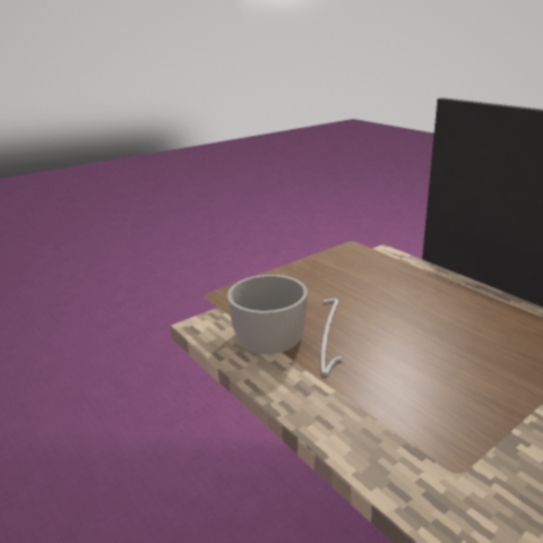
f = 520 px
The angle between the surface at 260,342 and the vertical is 11 deg.
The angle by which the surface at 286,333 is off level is 82 deg.
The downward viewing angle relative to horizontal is 26 deg.
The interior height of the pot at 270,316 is 7.6 centimeters.
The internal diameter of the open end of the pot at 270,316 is 11.5 centimeters.
